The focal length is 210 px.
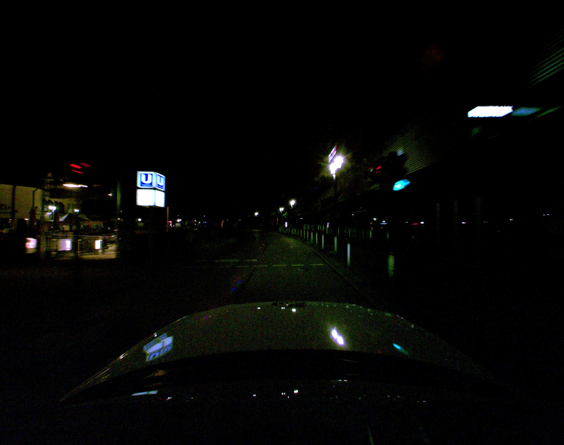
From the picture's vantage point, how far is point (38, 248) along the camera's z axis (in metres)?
9.20

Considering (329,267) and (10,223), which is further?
(10,223)

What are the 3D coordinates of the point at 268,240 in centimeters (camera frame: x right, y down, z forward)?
(-173, 185, 2088)

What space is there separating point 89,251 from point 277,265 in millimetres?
12414

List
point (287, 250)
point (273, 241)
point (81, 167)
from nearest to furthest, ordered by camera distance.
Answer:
point (81, 167) → point (287, 250) → point (273, 241)

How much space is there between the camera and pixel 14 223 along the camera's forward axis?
111ft

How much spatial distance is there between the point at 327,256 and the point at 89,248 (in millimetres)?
14088

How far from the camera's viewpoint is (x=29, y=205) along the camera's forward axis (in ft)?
95.4

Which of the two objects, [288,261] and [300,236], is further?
[300,236]

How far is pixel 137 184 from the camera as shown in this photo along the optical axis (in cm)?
896

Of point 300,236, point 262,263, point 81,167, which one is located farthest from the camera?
point 300,236

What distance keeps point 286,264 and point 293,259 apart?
4.34ft

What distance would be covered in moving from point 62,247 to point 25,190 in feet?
105

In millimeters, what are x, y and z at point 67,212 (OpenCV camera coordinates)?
(-41084, -1678, 39632)

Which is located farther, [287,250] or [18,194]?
[18,194]

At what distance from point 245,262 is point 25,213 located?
129 feet

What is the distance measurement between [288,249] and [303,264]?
5.08m

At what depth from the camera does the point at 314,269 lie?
23.5 ft

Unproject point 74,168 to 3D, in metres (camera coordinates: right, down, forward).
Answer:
(-4.70, -1.16, 4.69)

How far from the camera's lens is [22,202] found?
1125 inches

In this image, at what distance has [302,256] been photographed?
9.72m

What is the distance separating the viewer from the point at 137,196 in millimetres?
8953

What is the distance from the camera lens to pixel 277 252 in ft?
37.6
